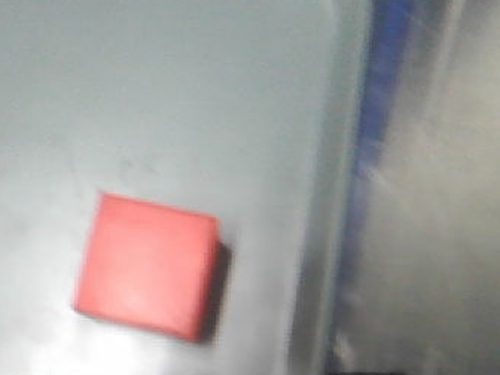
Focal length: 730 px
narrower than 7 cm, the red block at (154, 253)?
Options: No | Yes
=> Yes
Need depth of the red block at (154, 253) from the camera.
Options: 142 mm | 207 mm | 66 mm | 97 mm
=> 207 mm
